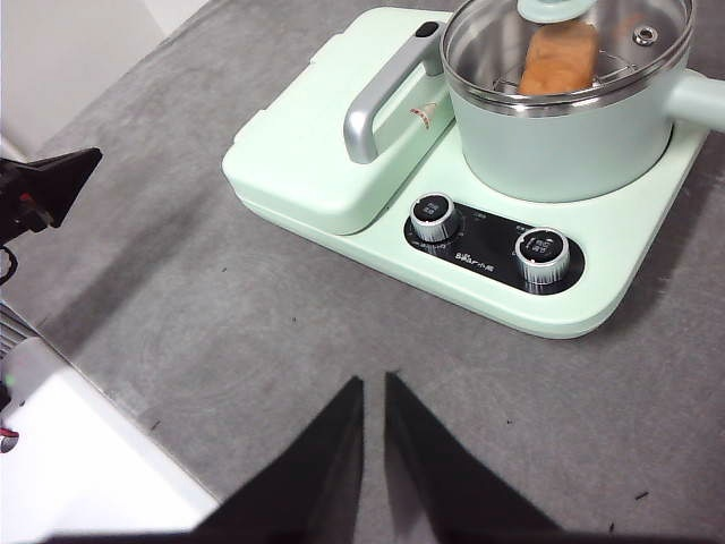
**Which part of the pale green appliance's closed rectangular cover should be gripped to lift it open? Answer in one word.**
Handle

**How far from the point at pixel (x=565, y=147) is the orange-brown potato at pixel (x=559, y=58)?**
6.0 cm.

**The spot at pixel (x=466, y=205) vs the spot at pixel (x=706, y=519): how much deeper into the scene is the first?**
11.0 cm.

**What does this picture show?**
A pale green countertop cooking appliance sits on a grey surface, with a closed cover on the left, two control knobs at the front, and a glass-lidded pot on the right with an orange-brown item visible through the lid.

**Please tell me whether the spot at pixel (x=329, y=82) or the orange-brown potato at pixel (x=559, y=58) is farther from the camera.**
The spot at pixel (x=329, y=82).

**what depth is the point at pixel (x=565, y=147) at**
32.9 cm.

